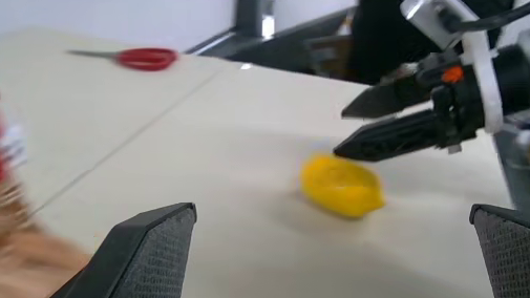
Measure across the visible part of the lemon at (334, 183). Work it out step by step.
Actual span ≈ 7.4 cm
Opposite edges: (301, 171), (384, 203)
Span in the image = sqrt((384 - 301)^2 + (203 - 171)^2) = 89 px
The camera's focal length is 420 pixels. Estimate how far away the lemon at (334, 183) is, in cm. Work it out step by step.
Depth = focal length * actual span / span in the image = 420 * 7.4 / 89 = 34.9 cm
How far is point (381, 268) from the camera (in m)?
0.300
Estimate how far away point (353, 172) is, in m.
0.346
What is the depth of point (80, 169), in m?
0.375
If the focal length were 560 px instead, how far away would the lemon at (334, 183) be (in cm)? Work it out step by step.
Depth = focal length * actual span / span in the image = 560 * 7.4 / 89 = 46.6 cm
